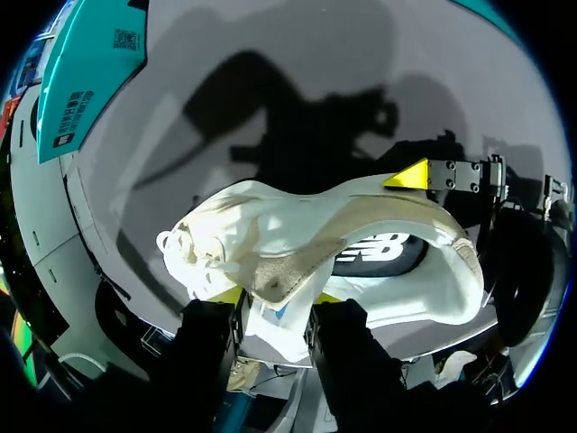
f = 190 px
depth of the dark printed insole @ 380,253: 13 cm
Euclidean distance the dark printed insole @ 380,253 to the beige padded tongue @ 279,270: 9 cm
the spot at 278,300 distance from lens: 9 cm
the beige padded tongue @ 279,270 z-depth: 10 cm
